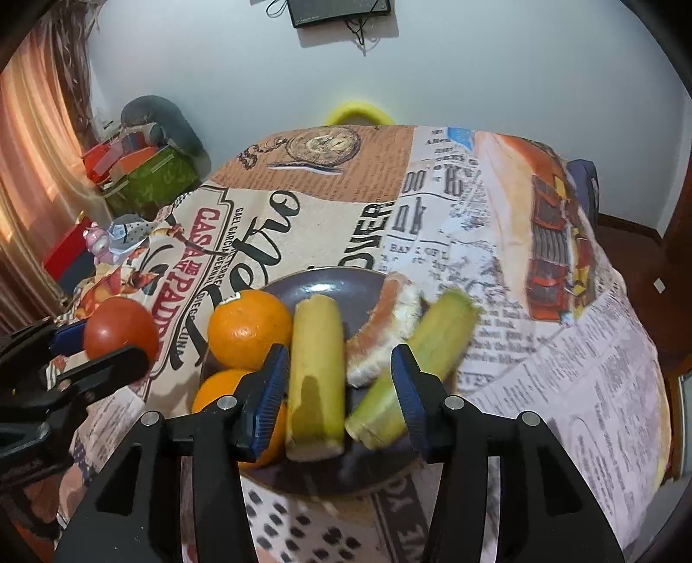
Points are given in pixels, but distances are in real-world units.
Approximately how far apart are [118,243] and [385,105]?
1105 millimetres

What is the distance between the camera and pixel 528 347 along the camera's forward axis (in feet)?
0.568

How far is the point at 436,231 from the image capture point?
0.904ft

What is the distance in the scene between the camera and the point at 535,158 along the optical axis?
305 mm

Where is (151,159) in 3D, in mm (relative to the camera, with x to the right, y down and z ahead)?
(-978, -668, 1033)

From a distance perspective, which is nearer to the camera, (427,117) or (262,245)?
(262,245)

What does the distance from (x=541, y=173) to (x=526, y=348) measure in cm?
29.1

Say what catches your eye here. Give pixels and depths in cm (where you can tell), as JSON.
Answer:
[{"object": "curtain", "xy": [39, 151]}, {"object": "dark plate", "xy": [328, 285], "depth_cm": 24.0}, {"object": "peeled pinkish wedge", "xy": [381, 325], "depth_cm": 19.3}]

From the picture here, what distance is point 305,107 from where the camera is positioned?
40.16 inches

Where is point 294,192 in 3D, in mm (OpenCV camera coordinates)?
(-62, -134, 363)

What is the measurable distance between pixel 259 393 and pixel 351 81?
1218 millimetres

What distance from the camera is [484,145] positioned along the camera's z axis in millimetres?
335

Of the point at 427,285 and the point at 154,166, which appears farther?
the point at 154,166

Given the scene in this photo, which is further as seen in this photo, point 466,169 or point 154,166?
point 154,166

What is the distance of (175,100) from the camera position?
1.004 metres

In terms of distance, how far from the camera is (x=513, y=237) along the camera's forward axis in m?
0.241

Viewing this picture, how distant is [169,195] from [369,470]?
153.2cm

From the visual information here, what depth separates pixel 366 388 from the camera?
0.595 feet
